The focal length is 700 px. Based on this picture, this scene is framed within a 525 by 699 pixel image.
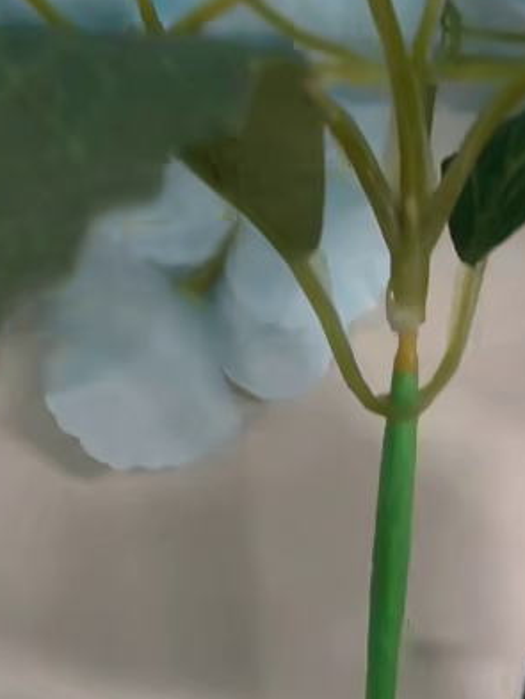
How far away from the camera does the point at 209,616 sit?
0.123 m

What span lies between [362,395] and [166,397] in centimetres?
3.5

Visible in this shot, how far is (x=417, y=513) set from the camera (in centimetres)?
12.3

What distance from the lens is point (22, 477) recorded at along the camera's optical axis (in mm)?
126

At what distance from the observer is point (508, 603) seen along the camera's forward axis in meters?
0.121

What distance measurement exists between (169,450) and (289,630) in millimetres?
37

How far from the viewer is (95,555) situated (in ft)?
0.407

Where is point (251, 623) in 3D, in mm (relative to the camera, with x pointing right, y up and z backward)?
(-2, -48, -122)

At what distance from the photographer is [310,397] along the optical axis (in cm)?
12.5

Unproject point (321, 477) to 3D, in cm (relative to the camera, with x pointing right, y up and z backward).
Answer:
(1.0, -2.2, -12.4)

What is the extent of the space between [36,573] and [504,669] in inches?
3.23

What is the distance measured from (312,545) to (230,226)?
5.8 cm

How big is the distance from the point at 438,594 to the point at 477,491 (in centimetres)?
1.9

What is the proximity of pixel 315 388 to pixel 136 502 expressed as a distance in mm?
38

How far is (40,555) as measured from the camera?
124 mm

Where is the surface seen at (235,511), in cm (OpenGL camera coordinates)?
(-0.5, -2.9, -12.4)

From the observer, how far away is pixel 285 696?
0.121 metres

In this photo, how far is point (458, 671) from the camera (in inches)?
4.75
